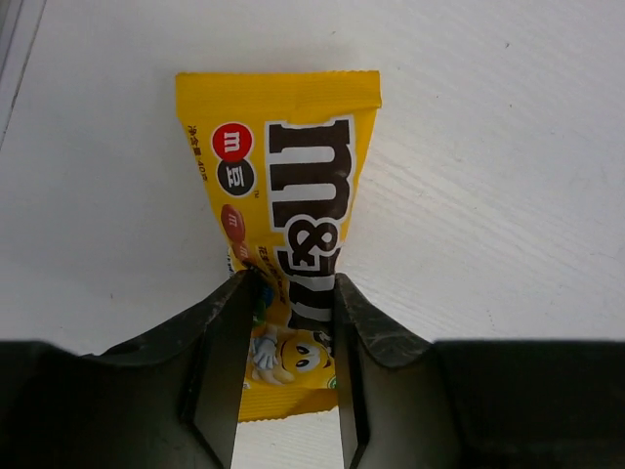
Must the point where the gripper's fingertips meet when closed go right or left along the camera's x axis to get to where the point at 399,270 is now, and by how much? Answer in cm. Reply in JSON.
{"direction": "right", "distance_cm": 4.6}

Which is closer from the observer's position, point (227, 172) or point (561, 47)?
point (227, 172)

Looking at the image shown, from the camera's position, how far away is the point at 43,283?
0.472 feet

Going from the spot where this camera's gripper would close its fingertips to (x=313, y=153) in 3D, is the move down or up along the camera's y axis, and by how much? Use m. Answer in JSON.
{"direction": "up", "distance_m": 0.042}

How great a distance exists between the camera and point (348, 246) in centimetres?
15.8

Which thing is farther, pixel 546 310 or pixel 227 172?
pixel 546 310

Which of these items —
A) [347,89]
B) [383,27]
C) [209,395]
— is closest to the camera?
[209,395]

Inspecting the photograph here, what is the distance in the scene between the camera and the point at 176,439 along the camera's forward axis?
0.224ft

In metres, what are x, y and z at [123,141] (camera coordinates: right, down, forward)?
(-0.064, -0.034, 0.134)

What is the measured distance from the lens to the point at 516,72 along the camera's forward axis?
0.15m

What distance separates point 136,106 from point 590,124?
0.18m

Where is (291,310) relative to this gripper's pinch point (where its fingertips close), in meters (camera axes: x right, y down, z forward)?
(0.001, 0.008, -0.015)

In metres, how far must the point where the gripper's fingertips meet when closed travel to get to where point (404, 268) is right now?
0.05

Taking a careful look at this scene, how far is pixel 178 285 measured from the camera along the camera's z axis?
152mm

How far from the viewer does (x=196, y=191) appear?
14.3cm

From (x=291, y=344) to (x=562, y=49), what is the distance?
15.4 cm

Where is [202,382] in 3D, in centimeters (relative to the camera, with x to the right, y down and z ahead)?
(-2.1, 3.0, 7.9)

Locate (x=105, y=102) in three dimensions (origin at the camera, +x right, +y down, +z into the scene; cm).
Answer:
(-6.8, -4.7, 13.0)

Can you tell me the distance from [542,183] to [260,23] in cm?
13.2

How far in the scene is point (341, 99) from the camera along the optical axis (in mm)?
113

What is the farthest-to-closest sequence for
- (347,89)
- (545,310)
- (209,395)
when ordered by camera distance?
(545,310), (347,89), (209,395)

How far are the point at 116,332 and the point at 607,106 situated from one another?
22.2 cm

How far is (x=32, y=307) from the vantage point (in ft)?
0.48

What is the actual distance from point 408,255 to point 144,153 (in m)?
0.11

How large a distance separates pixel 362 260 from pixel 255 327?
0.05 metres

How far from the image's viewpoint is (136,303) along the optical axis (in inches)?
5.96
